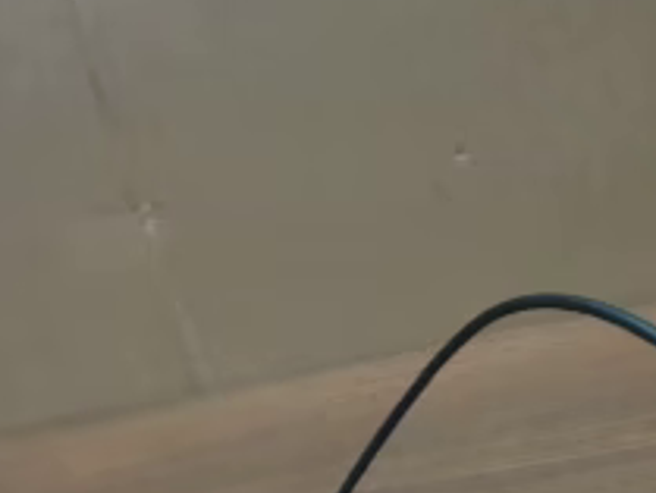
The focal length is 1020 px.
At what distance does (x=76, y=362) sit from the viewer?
666mm

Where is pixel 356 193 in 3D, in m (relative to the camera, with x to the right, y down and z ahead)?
(0.019, -0.030, 0.612)

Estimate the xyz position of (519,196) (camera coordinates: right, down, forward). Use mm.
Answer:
(114, -29, 600)

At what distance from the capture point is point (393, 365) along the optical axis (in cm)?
62.3

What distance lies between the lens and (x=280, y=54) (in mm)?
594

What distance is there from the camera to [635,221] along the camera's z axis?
1.953 feet

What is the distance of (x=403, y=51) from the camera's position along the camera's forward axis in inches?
23.00

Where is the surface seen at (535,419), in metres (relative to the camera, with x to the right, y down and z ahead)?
(0.107, 0.089, 0.511)

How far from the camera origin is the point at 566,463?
1.523 ft

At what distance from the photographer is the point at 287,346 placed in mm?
646

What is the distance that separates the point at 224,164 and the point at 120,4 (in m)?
0.102

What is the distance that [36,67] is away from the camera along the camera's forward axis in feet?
2.012

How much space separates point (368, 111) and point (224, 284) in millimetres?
139

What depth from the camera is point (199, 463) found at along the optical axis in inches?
22.37
